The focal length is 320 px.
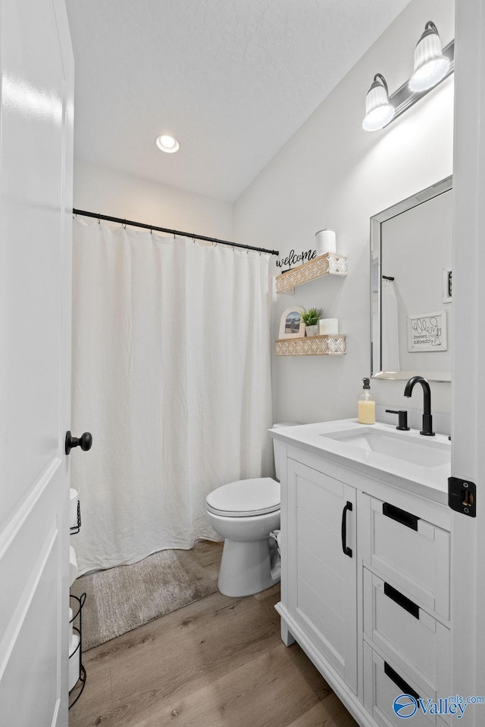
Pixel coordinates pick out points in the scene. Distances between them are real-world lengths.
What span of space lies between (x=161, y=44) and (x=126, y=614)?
266 cm

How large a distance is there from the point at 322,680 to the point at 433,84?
2220 mm

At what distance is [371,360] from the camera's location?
1522mm

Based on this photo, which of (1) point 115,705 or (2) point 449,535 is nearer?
(2) point 449,535

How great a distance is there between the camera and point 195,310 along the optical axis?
82.7 inches

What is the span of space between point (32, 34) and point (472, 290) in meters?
0.85

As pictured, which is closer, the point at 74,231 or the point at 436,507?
the point at 436,507

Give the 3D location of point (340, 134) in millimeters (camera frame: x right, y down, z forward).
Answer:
(522, -1219, 1711)

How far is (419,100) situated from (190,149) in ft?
4.79

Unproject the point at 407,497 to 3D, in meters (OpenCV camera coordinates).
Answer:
(0.40, 0.33, 0.79)

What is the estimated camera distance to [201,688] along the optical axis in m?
1.14

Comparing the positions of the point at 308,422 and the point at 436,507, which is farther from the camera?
the point at 308,422

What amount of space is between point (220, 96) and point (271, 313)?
1295 millimetres

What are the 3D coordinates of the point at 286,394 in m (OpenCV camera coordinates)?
(0.30, 0.21, 2.23)

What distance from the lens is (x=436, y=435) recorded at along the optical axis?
1.20 m

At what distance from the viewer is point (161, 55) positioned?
61.6 inches

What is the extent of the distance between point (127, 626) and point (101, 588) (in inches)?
12.9

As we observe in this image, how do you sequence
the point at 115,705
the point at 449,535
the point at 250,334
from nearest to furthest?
the point at 449,535
the point at 115,705
the point at 250,334

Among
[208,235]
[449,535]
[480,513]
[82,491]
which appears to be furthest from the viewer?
[208,235]

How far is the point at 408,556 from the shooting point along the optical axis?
79 cm

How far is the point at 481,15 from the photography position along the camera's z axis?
1.74 ft

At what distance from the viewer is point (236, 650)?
4.23 ft

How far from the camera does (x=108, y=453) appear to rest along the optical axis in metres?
1.85
